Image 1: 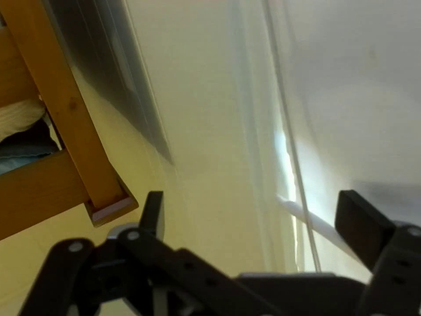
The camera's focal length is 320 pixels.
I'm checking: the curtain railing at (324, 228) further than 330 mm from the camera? Nope.
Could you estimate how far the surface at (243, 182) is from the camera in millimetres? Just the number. 238
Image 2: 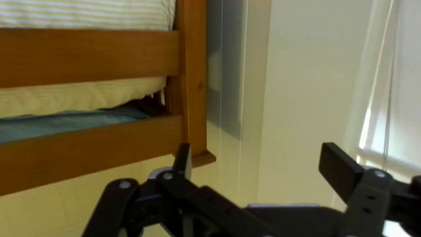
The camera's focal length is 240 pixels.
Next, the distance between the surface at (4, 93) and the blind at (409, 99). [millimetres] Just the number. 494
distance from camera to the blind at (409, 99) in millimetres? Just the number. 238
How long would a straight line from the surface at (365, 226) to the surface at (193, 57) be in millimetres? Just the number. 371
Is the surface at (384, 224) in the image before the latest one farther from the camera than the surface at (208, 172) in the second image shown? Nope.
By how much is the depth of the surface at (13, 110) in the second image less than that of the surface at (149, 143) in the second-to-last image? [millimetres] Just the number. 161
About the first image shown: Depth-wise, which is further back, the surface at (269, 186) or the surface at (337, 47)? surface at (269, 186)
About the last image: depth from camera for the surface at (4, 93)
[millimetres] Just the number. 336
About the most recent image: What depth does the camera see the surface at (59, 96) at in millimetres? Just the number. 378
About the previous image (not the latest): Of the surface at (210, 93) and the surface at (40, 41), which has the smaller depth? surface at (210, 93)
